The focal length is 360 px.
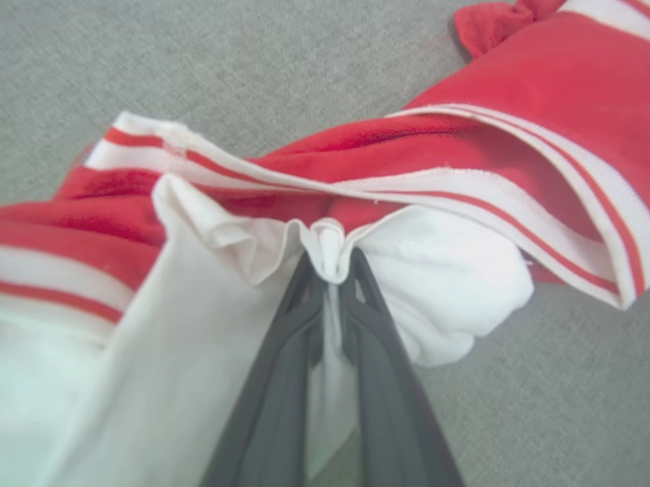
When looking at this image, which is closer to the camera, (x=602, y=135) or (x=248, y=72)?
(x=602, y=135)

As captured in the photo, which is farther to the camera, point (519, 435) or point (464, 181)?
point (519, 435)

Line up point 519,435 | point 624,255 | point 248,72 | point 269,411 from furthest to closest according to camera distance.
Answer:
point 248,72 > point 519,435 > point 624,255 > point 269,411

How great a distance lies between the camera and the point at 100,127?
0.462 feet

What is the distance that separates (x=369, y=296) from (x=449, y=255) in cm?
3.1

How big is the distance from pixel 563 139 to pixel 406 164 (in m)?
0.051

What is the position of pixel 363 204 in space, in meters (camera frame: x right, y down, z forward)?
(0.012, -0.012, 0.110)

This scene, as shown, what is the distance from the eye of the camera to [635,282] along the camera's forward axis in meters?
0.099

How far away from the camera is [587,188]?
0.101 metres

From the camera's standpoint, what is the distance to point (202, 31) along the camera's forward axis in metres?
0.158

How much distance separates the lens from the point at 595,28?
12.6cm

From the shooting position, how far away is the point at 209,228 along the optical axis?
10.5 centimetres

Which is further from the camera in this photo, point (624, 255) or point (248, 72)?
point (248, 72)

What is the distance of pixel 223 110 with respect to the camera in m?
0.148

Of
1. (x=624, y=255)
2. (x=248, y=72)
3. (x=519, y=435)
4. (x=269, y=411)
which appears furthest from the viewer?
(x=248, y=72)

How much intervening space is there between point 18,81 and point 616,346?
0.907 feet

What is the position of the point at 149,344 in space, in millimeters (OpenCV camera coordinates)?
(-45, 26, 96)

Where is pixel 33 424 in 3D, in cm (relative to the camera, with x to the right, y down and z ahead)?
(-8.8, 5.5, 11.1)

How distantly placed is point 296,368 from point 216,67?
136mm

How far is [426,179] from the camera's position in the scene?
0.110 metres

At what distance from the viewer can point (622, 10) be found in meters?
0.123

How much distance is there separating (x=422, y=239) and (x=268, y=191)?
0.052m

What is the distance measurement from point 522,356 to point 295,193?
0.109 m
